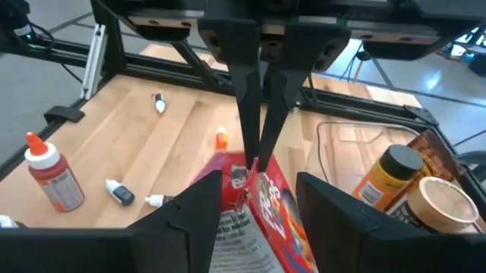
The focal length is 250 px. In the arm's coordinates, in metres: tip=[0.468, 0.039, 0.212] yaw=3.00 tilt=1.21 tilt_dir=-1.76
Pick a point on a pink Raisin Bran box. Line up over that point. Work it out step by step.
Pink Raisin Bran box: pixel (260, 243)
Going straight down, the gripper lands at: (260, 193)
Offset right in the picture ≈ 0.001 m
Offset up in the picture ≈ -0.017 m
Picture right, in the arm's axes = (cos(yaw), sin(yaw)) = (cos(3.00), sin(3.00)) = (-0.990, 0.141)
Picture up, in the arm's axes = (-sin(yaw), cos(yaw)) = (-0.141, -0.990)
Move = offset right × picture right + offset up × picture up = 0.001 × (-0.990, 0.141) + (-0.017) × (-0.141, -0.990) = (0.001, 0.017) m
New position = tip + move = (0.468, 0.039) + (0.001, 0.017) = (0.469, 0.056) m
Distance to move = √(0.001² + 0.017²) = 0.017 m
Lined up already (within 0.02 m)? 0.017 < 0.02, so yes
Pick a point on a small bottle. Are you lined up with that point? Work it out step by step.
Small bottle: pixel (49, 169)
Going straight down, the gripper lands at: (260, 193)
Offset right in the picture ≈ -0.202 m
Offset up in the picture ≈ 0.107 m
Picture right, in the arm's axes = (cos(yaw), sin(yaw)) = (cos(3.00), sin(3.00)) = (-0.990, 0.141)
Picture up, in the arm's axes = (-sin(yaw), cos(yaw)) = (-0.141, -0.990)
Move = offset right × picture right + offset up × picture up = -0.202 × (-0.990, 0.141) + 0.107 × (-0.141, -0.990) = (0.185, -0.134) m
New position = tip + move = (0.468, 0.039) + (0.185, -0.134) = (0.653, -0.095) m
Distance to move = √(0.185² + (-0.134)²) = 0.228 m
Lined up (within 0.02 m)? 0.228 ≥ 0.02, so no
